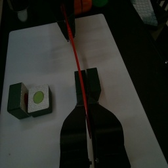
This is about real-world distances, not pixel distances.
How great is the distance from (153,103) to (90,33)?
18.0 cm

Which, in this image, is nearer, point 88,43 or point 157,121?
point 157,121

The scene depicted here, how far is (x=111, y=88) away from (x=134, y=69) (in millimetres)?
65

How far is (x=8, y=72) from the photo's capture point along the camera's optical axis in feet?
0.69

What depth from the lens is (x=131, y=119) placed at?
17.2 centimetres

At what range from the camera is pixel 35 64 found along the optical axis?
0.22m

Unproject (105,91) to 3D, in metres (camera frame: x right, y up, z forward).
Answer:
(0.040, -0.010, 0.193)

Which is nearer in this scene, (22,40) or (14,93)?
(14,93)

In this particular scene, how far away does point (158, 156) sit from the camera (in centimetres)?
14.8

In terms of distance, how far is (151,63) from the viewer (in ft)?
0.71

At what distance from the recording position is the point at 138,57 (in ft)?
0.74

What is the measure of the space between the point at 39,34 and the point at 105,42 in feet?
0.54

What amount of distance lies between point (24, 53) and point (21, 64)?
24 millimetres

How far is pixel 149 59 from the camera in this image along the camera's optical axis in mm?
220

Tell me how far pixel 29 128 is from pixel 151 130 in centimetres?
20.1

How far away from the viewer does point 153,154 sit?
0.490 feet

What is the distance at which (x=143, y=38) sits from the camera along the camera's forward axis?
0.814 ft

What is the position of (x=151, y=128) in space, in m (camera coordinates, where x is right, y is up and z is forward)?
(0.109, -0.054, 0.164)

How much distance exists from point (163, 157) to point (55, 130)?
0.17m

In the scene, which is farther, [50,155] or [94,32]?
[94,32]

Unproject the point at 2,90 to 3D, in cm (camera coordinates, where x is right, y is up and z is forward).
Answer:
(-16.0, -1.0, 19.6)
